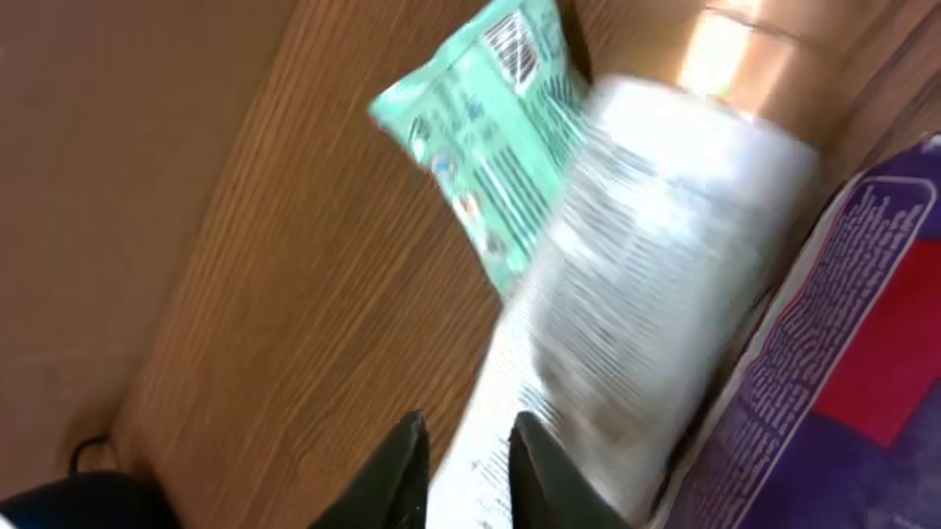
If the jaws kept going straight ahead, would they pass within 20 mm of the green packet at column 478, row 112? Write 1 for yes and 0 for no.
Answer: 0
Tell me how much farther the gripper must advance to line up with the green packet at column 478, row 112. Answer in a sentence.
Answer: Depth-wise, along the approach, the green packet at column 478, row 112 lies in front of the fingers by 12 cm.
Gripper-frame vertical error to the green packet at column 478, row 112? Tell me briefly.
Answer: It's 5 cm up in the gripper's frame.
